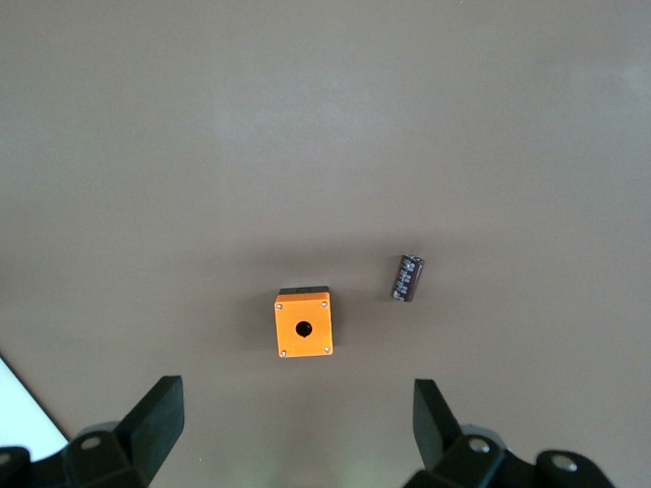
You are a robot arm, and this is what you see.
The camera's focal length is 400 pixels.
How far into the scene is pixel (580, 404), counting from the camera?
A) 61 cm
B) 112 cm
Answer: A
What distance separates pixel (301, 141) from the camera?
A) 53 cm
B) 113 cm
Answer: A
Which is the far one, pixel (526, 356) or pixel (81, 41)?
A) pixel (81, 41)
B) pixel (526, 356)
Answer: B
